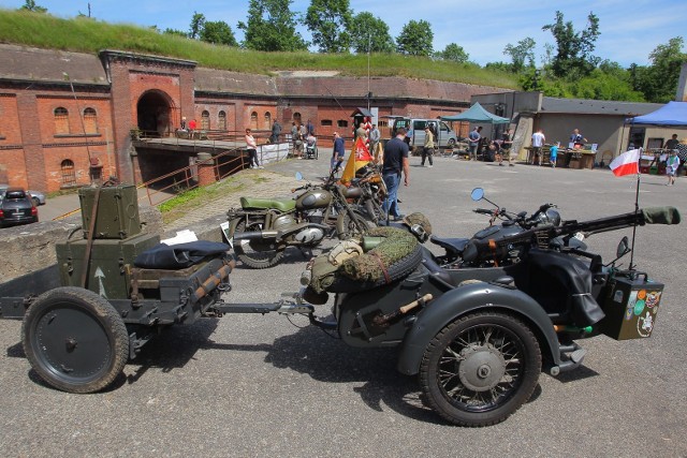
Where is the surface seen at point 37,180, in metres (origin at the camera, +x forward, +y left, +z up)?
(29.27, 18.32, 2.89)

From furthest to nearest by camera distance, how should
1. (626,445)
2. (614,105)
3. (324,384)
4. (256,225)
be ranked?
(614,105) → (256,225) → (324,384) → (626,445)

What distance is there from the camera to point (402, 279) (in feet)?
11.6

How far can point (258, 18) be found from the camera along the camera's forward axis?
7650cm

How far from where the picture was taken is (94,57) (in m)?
31.0

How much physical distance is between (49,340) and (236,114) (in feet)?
120

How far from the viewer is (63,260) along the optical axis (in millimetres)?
4074

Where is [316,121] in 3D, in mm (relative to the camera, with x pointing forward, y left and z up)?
(39281, 2197, 8615)

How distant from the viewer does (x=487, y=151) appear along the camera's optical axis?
2559 cm

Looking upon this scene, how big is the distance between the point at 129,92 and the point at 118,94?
0.76 meters

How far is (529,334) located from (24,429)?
137 inches

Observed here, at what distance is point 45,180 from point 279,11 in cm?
5680

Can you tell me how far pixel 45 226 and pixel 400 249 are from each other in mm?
4858

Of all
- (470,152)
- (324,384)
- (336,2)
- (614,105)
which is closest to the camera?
(324,384)

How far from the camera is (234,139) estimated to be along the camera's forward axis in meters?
34.9

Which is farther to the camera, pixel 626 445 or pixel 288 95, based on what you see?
pixel 288 95

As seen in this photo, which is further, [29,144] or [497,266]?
[29,144]

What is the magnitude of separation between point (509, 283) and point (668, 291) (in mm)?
3814

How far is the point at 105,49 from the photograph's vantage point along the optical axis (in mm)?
30812

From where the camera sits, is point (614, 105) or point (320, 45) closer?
point (614, 105)

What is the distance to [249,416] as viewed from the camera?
348 cm

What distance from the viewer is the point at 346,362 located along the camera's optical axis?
4.31m

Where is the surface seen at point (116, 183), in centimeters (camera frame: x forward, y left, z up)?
(436, 202, 40)
